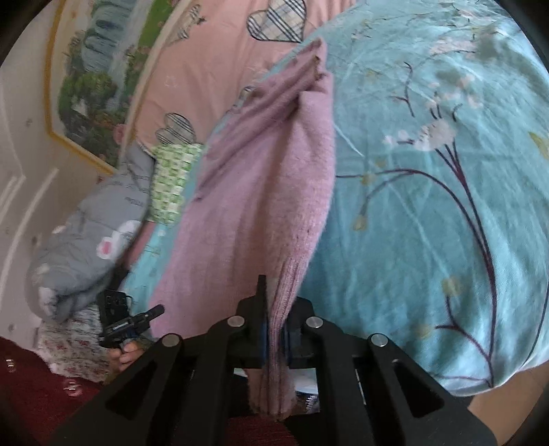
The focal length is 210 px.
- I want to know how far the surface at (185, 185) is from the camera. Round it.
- 75 centimetres
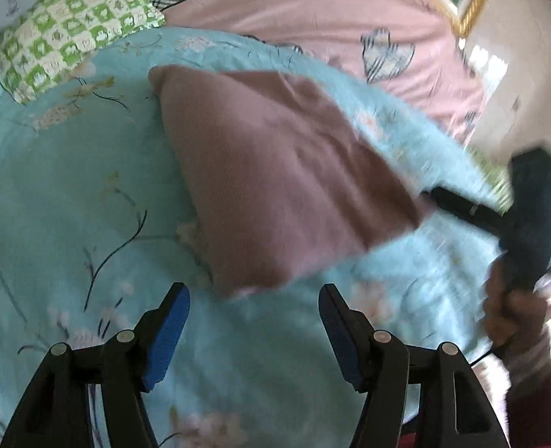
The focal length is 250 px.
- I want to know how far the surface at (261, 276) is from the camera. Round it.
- 15 centimetres
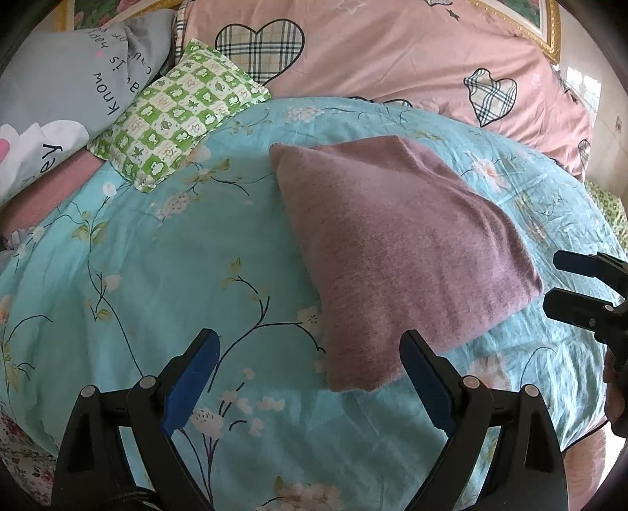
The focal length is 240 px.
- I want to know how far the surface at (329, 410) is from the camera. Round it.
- 15 centimetres
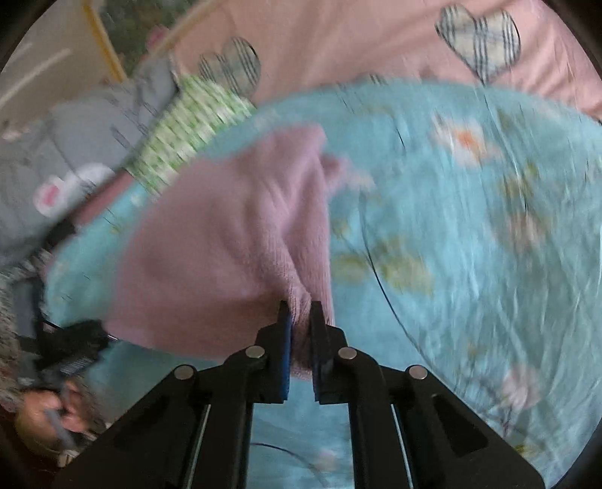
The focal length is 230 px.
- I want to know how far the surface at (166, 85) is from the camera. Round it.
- 47 centimetres
